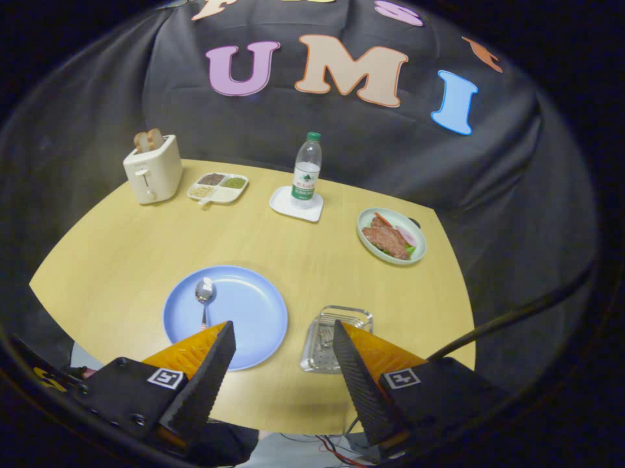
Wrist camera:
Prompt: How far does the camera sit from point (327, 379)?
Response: Approximately 25.1 cm

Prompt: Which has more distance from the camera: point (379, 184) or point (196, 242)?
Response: Point (379, 184)

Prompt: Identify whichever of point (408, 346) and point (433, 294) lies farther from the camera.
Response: Point (433, 294)

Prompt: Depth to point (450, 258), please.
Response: Approximately 52.6 cm

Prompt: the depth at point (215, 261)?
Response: Approximately 39.9 cm

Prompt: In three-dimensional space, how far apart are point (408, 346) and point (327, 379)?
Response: Approximately 16.8 cm

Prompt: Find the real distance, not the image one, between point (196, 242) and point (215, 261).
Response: Approximately 8.0 cm

